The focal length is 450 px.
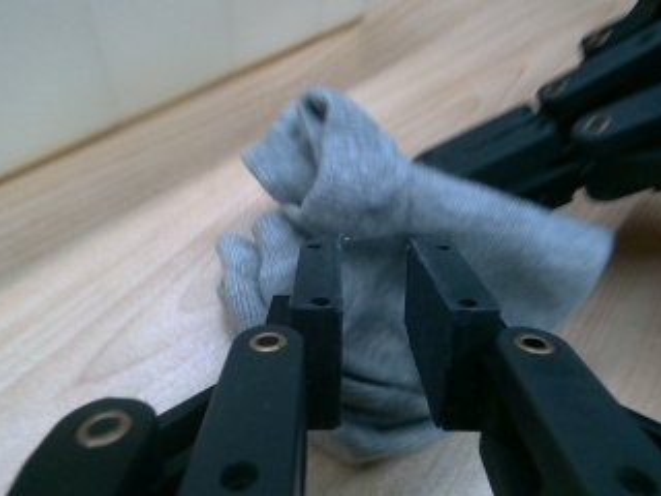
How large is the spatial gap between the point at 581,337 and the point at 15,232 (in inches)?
7.11

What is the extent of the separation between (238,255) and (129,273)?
1.62 inches

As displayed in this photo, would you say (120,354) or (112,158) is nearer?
(120,354)

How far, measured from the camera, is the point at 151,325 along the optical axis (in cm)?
12.6

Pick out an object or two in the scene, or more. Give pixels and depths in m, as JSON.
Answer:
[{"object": "sock", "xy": [358, 197], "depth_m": 0.091}]

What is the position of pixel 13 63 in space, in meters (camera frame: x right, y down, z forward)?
(-0.094, -0.055, 0.132)

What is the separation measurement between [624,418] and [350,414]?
0.187ft

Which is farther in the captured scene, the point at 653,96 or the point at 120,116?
the point at 120,116

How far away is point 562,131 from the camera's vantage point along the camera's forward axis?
114 mm

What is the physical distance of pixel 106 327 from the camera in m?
0.125

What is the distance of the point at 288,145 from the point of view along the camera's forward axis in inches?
4.17

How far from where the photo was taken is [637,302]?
148 mm

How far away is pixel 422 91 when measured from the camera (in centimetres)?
21.7

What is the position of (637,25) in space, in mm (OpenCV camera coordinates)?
(79, -57, 115)

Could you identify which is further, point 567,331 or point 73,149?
point 73,149

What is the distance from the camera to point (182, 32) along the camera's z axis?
6.68 inches

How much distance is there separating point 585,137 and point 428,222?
40mm

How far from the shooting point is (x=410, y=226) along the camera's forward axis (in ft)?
0.307
